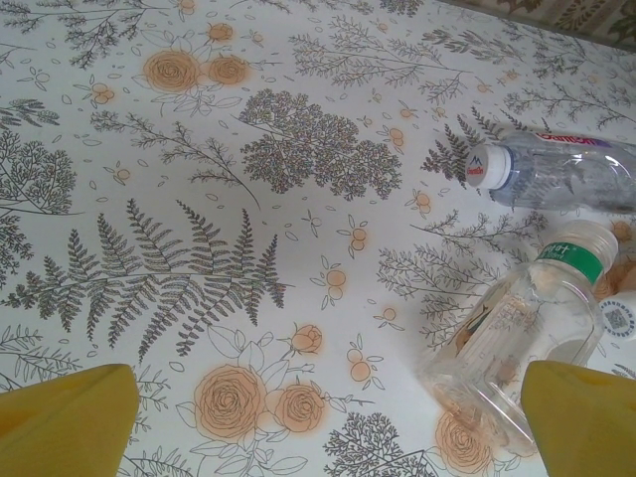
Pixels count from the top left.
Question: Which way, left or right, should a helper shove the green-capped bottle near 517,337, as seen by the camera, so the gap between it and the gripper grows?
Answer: right

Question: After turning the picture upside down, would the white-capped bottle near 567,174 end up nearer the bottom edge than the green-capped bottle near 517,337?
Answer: yes

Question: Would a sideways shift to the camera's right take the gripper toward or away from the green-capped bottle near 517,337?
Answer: toward

